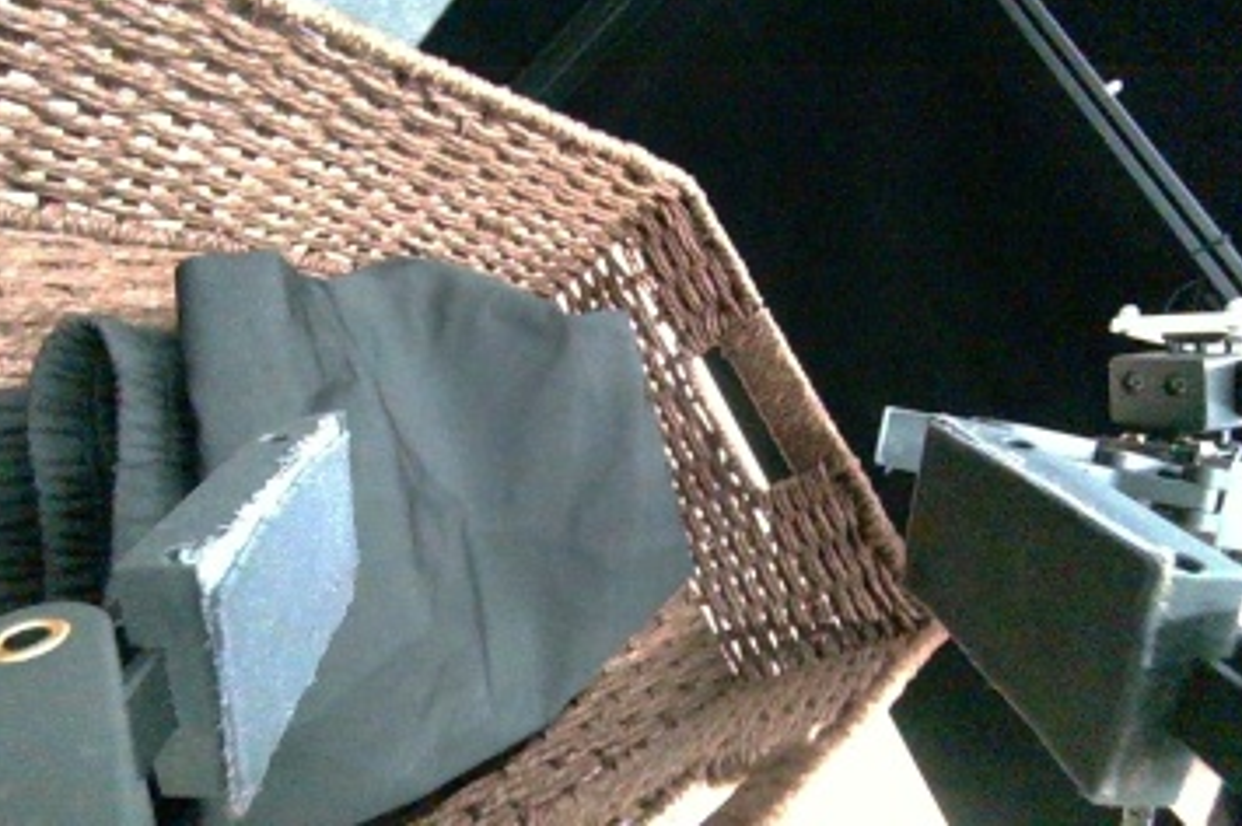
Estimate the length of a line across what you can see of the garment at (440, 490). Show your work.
Physical size: about 19.1 cm
Edge pixels: (409, 263), (479, 762)
Size in the image = sqrt((479 - 409)^2 + (762 - 263)^2) = 504 px
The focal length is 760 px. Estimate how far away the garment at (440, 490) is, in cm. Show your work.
Distance from the camera = focal length * physical size / size in the image = 760 * 19.1 / 504 = 28.8 cm
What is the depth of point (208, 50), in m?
0.221
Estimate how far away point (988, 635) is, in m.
0.084
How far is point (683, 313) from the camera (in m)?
0.408
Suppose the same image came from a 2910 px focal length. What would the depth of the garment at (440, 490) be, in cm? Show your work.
Distance from the camera = focal length * physical size / size in the image = 2910 * 19.1 / 504 = 110.3 cm
